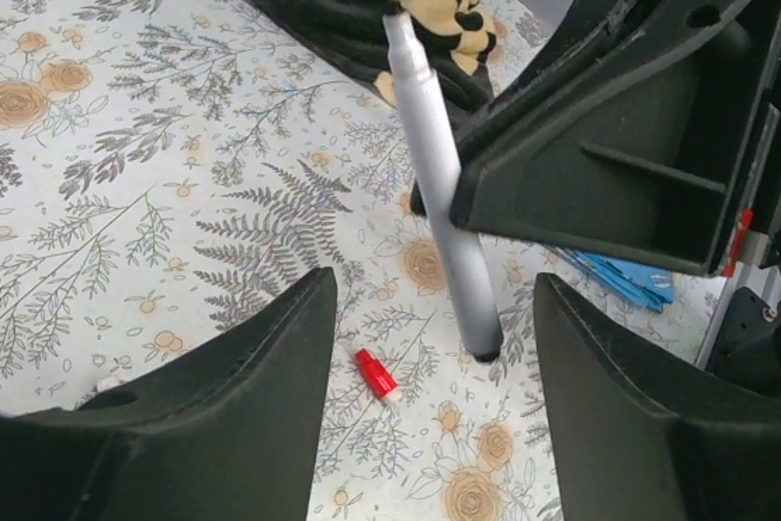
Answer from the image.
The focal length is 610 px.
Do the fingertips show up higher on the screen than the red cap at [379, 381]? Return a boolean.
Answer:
true
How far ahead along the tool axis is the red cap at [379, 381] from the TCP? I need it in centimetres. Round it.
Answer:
around 9 cm
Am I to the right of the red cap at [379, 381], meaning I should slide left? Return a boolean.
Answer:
true
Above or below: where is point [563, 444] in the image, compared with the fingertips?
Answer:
below
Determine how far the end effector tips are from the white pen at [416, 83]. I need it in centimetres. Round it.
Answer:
around 6 cm
